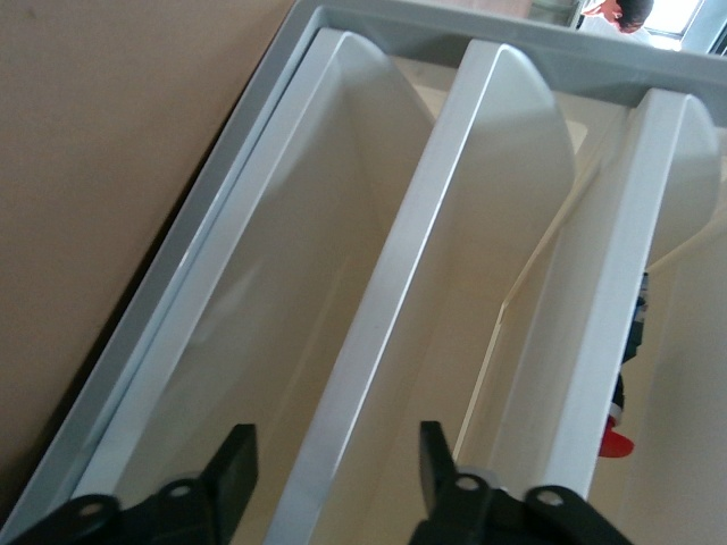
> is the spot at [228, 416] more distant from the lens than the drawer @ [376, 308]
yes
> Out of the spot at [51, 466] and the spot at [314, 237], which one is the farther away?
the spot at [314, 237]
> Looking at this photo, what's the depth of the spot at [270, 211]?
approximately 18.2cm
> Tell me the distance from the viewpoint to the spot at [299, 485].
approximately 12.9cm
